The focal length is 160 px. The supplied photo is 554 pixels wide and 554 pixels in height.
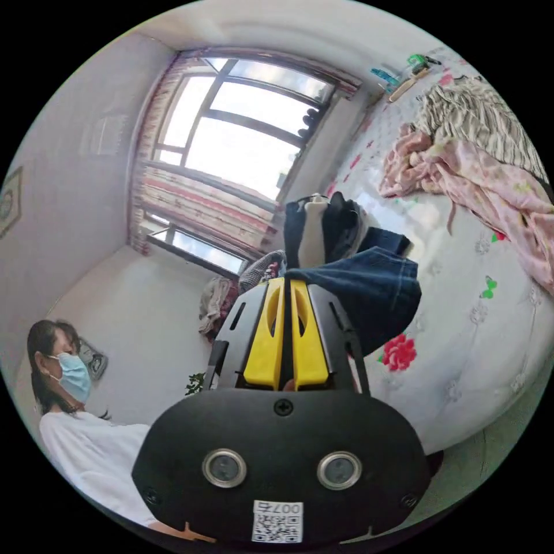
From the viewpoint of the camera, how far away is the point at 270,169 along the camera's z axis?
171.7cm

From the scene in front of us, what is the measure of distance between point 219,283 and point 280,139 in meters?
1.921

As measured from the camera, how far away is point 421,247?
0.299 m

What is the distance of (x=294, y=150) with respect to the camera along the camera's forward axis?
5.162 feet

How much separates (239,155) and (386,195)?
1.901 m

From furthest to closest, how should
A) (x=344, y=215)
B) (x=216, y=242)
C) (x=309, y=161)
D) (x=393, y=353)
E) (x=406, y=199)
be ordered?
(x=216, y=242) > (x=309, y=161) > (x=344, y=215) > (x=406, y=199) > (x=393, y=353)

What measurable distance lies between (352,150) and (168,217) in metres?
2.471

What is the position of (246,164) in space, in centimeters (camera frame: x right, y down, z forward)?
(-38.9, -145.9, 168.7)

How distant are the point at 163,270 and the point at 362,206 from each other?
2.604 metres

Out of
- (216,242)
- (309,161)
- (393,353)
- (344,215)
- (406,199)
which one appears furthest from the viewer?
(216,242)

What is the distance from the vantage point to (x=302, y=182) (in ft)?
5.260

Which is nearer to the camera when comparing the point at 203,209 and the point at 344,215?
the point at 344,215

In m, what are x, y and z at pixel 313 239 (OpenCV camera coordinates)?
(0.150, -0.182, 0.666)

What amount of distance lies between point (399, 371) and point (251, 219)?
1.998m

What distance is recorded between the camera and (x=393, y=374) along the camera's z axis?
0.814 feet

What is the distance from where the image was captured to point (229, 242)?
209.7 centimetres

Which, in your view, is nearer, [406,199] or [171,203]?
[406,199]

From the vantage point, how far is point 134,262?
195.6 centimetres

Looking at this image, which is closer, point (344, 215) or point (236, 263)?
point (344, 215)

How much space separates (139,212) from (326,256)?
8.994 ft

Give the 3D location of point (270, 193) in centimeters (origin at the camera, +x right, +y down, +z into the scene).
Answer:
(-8.7, -110.6, 185.3)

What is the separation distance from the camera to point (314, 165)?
1492 mm

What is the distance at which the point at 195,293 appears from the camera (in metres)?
2.115
